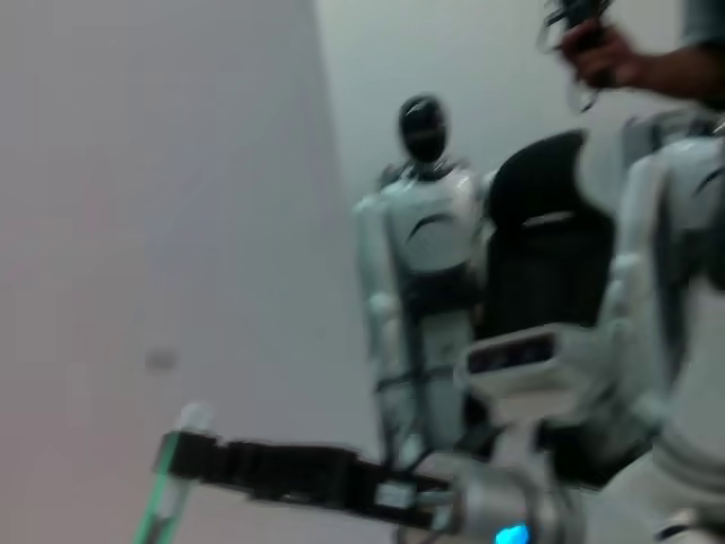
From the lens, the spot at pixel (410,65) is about 2.4 metres away.
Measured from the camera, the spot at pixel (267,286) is 0.7 metres away.
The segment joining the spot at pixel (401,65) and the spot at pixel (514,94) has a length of 0.4 metres.
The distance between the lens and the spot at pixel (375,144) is 2.5 metres.
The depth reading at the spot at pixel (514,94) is 2.4 metres.
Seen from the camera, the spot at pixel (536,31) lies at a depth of 2.4 metres.
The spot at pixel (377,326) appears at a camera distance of 2.2 metres.
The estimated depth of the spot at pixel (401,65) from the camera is 2.4 metres.
